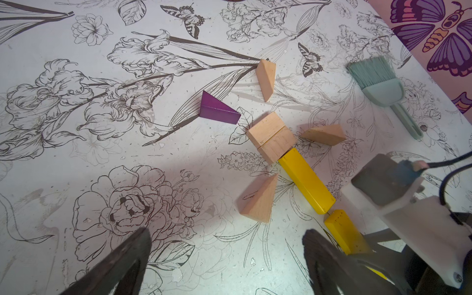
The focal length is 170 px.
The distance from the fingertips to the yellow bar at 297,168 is eighteen centimetres.
